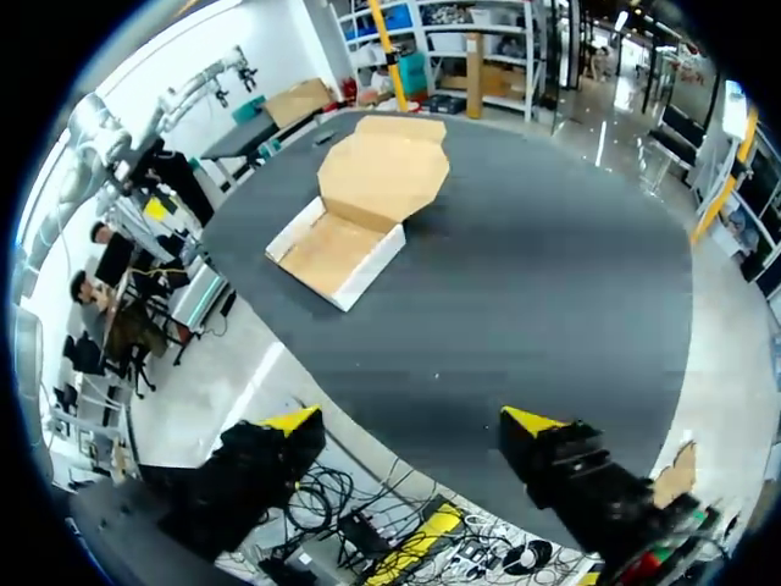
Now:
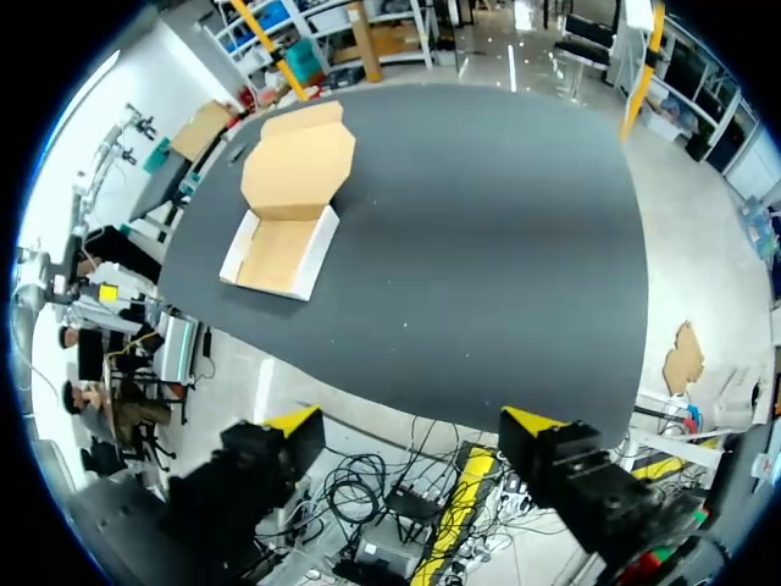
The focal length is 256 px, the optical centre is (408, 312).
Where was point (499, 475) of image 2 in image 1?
[460, 537]
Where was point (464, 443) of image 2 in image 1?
[437, 496]
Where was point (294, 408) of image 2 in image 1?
[291, 404]
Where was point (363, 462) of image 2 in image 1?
[332, 477]
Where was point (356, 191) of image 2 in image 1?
[432, 219]
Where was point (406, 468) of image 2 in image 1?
[373, 499]
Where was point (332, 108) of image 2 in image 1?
[435, 127]
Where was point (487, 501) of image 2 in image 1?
[437, 557]
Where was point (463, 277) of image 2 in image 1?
[510, 346]
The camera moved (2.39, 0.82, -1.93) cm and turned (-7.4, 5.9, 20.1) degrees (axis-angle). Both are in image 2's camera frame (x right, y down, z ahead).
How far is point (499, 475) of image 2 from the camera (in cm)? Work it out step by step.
Match in image 1: (460, 537)
Lens distortion: too large to triangulate
Depth ~ 86.0 cm
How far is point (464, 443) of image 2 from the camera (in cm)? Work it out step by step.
Match in image 1: (437, 496)
Lens distortion: too large to triangulate
Depth ~ 91.7 cm
